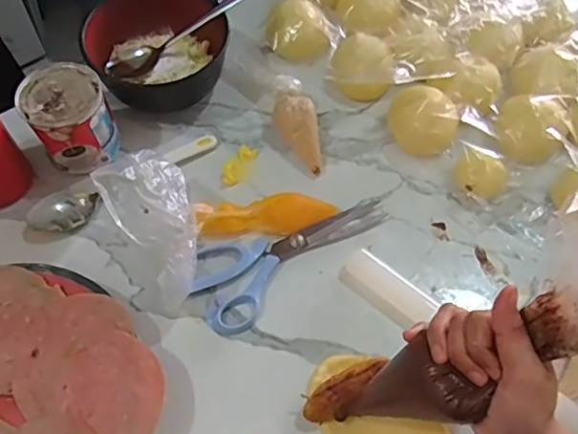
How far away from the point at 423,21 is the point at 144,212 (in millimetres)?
361

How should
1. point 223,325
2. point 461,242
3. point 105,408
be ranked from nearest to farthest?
point 105,408 < point 223,325 < point 461,242

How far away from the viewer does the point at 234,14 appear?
0.70 metres

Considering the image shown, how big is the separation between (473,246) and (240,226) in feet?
0.72

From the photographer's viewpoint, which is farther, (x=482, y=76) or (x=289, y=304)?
(x=482, y=76)

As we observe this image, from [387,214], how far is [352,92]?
0.499 feet

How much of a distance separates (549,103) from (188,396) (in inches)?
17.15

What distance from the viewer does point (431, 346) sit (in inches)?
14.33

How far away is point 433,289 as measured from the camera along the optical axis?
503 mm

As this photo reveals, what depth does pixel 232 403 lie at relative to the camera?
1.505 ft

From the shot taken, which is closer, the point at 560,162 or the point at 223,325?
the point at 223,325

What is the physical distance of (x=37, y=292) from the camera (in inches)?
18.66

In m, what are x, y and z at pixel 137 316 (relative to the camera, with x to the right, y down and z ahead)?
(-0.132, 0.087, 0.490)

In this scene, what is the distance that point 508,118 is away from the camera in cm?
55.7

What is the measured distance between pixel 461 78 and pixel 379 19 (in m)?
0.11

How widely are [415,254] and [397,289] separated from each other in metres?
0.04

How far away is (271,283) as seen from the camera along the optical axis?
501 millimetres

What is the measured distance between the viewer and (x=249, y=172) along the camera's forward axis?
559 millimetres

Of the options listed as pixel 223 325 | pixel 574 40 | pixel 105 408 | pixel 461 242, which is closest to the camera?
pixel 105 408

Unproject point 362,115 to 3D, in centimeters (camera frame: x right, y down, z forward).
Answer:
(7.9, -10.9, 60.2)

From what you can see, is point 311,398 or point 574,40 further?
point 574,40

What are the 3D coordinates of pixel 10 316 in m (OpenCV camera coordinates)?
(-0.233, 0.083, 0.470)

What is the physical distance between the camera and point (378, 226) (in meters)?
0.53
